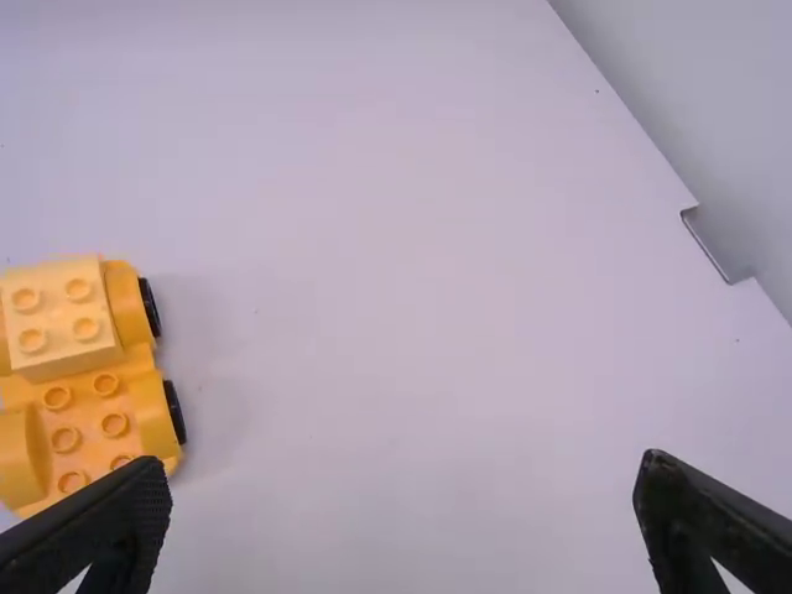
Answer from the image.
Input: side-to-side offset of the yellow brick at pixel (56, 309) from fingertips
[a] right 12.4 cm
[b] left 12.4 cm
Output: b
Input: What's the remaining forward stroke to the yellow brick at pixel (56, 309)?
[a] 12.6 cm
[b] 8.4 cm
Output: b
